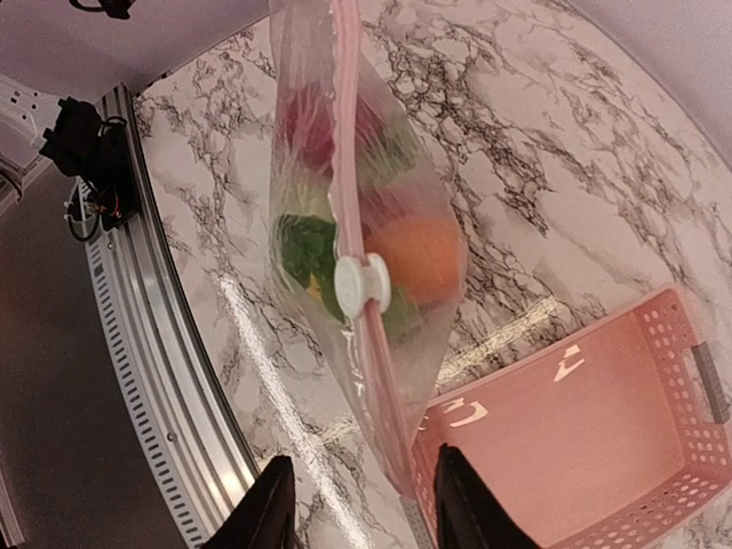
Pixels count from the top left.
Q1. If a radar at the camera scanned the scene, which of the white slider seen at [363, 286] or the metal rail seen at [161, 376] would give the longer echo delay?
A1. the metal rail

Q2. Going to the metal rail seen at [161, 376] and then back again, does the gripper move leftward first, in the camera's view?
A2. yes

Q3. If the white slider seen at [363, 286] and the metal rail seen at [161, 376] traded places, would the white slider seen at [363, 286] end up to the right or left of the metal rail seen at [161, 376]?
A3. left

